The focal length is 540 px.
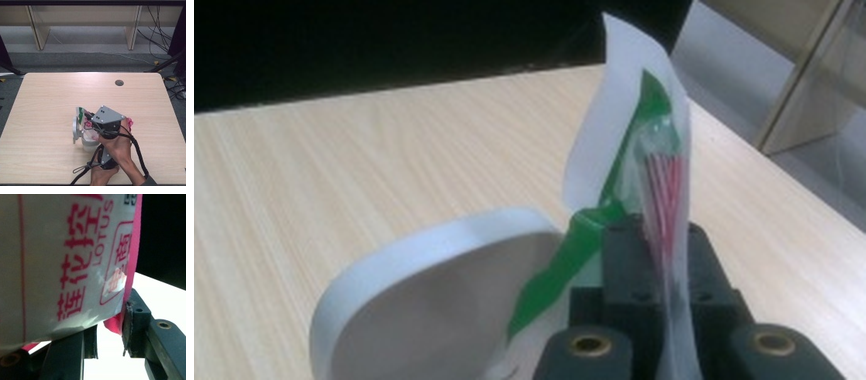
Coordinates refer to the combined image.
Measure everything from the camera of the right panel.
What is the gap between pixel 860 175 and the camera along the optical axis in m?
1.794

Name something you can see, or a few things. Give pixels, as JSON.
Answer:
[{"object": "thin clear sachet", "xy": [636, 158]}]

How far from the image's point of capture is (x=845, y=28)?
145.3 cm

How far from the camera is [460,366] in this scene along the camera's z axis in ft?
0.558

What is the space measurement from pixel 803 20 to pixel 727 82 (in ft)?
1.708

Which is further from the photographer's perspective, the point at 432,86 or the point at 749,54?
the point at 749,54

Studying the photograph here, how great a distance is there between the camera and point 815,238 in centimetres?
45.2

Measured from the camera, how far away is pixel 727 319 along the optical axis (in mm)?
76

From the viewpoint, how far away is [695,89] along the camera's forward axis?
2126mm

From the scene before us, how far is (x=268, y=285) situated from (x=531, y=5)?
2.493 ft

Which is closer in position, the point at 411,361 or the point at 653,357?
the point at 653,357

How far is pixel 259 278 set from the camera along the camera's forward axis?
1.081 feet

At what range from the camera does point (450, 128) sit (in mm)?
478

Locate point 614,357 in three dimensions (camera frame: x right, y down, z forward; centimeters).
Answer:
(1.1, 2.1, 6.6)

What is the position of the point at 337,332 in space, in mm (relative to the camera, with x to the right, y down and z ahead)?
(-42, 31, 121)

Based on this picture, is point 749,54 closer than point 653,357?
No

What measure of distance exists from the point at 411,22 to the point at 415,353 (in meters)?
0.763

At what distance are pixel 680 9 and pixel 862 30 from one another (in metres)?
0.575
